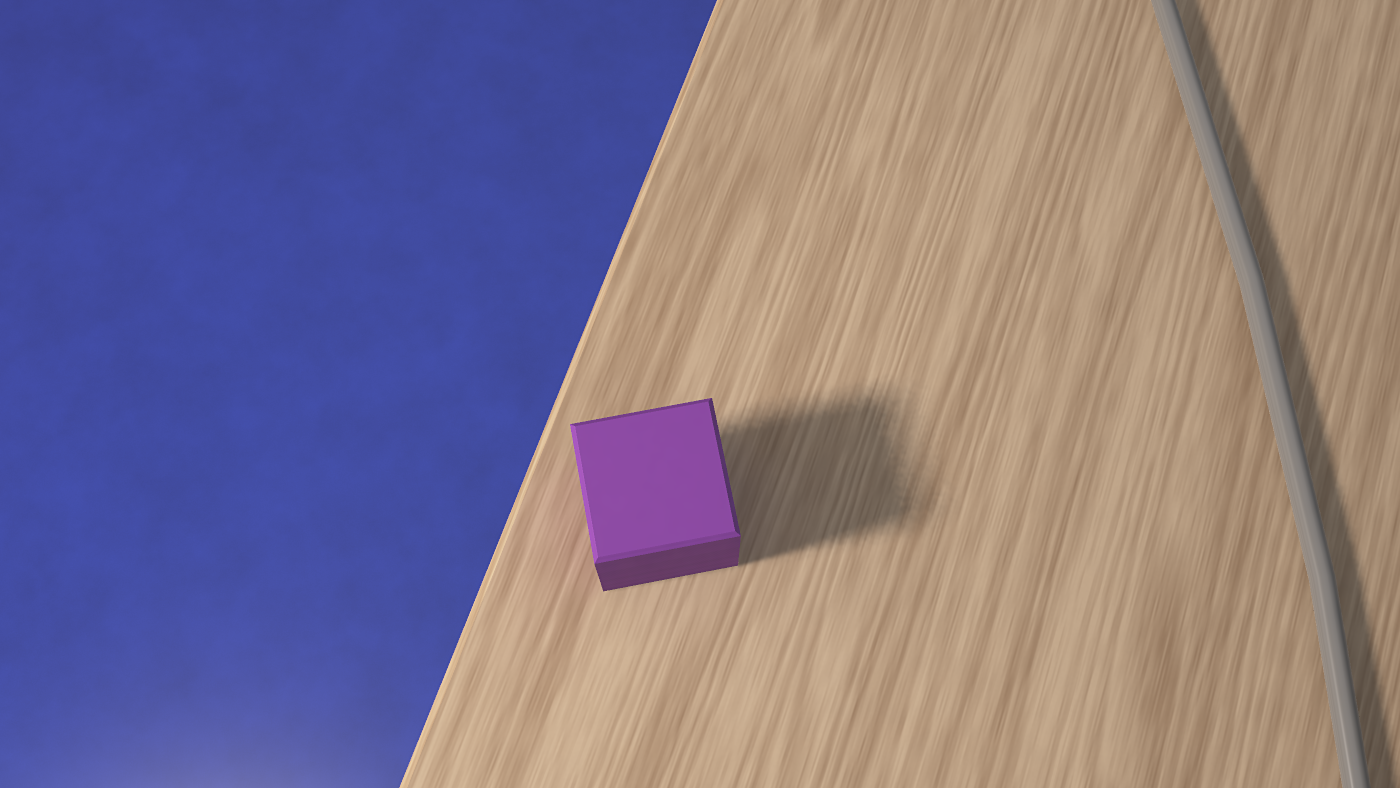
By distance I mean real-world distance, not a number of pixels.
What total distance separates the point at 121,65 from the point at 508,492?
1.790ft

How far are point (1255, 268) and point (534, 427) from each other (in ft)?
3.09

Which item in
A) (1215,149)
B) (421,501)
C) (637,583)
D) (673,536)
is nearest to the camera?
(673,536)

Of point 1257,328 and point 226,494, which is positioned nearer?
point 1257,328

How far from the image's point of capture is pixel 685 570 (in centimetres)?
32.8

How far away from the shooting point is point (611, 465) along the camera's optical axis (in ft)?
1.02

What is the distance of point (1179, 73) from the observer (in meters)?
0.37

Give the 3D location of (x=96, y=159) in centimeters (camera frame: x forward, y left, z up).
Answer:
(133.5, 53.7, 20.9)

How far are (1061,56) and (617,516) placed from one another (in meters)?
0.17

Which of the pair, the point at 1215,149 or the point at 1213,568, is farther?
the point at 1215,149

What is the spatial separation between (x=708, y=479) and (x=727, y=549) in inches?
0.67

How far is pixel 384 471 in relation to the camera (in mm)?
1241

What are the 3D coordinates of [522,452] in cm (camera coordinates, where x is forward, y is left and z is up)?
(124.6, 14.7, -4.9)

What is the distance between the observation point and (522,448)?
1.25 metres

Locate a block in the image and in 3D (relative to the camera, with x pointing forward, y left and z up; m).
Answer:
[656,494], at (0.309, 0.009, -0.021)

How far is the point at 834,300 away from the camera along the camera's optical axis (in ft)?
1.17

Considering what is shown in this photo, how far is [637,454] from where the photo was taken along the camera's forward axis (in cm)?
31.2

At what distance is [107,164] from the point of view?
4.375ft
